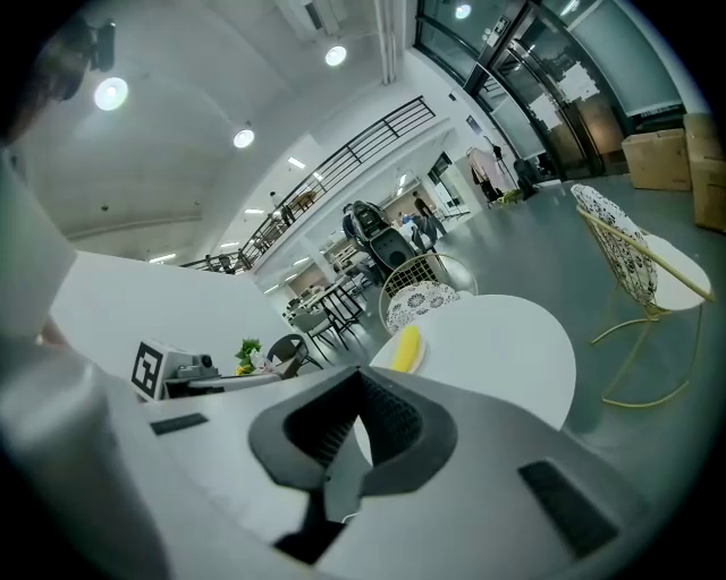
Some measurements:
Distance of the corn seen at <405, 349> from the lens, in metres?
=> Estimated at 0.42 m.
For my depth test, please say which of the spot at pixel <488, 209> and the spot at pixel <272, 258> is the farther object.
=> I'd go with the spot at pixel <272, 258>.
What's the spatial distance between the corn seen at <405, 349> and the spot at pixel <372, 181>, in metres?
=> About 5.22 m.
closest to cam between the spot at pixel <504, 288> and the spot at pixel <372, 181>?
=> The nearer one is the spot at pixel <504, 288>.
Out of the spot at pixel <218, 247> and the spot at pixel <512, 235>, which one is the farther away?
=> The more distant is the spot at pixel <218, 247>.
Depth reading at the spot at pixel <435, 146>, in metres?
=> The spot at pixel <435, 146> sits about 4.17 m away.
